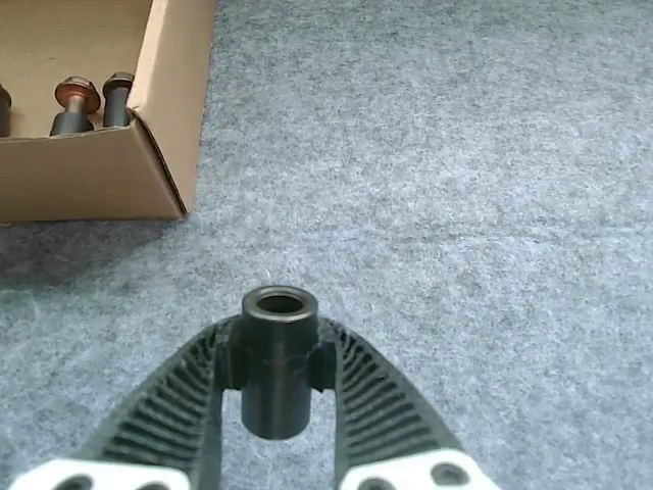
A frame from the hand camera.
What's the depth to pixel (202, 35) in inches?
=> Around 9.1 inches.
Distance of pixel (597, 390) from camera < 12 inches?
=> Yep.
Depth of pixel (504, 279) from the viewer in inches?
=> Around 7.3 inches.
Depth of pixel (504, 86) minus depth of pixel (281, 236) in inches?
=> Around 1.7 inches.
Depth reading at pixel (435, 41) in inches?
=> Around 10.1 inches.
Measure how far pixel (281, 236) and pixel (445, 130) are from each other. Give it in inches.
=> Around 3.8 inches.
Quick one: depth of pixel (445, 130) in inches?
=> Around 8.8 inches.
